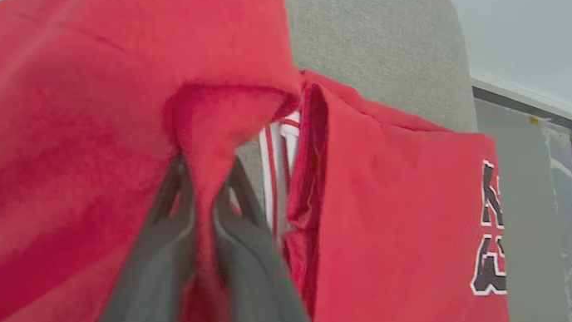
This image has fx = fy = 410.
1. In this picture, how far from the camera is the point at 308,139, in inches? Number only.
9.2
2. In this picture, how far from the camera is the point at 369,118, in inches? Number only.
10.3
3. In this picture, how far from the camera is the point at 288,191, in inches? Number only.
9.0
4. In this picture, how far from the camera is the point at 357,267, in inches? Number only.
8.7
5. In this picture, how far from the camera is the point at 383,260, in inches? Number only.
9.2
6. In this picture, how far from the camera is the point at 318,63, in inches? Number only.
11.3
